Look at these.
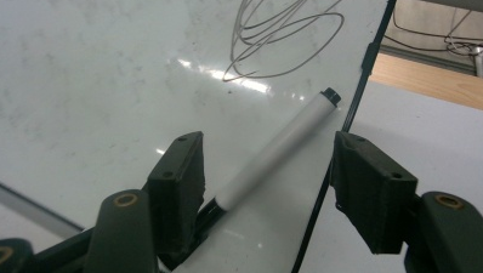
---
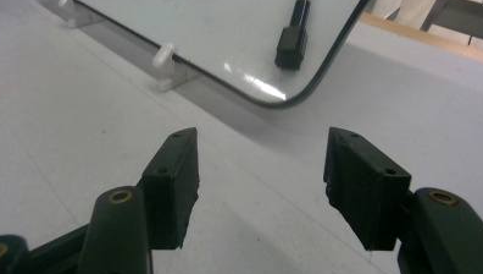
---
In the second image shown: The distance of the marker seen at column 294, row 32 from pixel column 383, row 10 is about 2178 millimeters.
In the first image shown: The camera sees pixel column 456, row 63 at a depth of 1487 millimeters.
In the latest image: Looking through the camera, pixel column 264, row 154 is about 188 millimeters away.
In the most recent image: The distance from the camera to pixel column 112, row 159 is 177 millimeters.
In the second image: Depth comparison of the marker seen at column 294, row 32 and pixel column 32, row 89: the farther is pixel column 32, row 89.
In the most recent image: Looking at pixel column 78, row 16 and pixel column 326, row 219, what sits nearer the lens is pixel column 326, row 219.
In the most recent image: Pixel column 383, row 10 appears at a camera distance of 1905 millimeters.
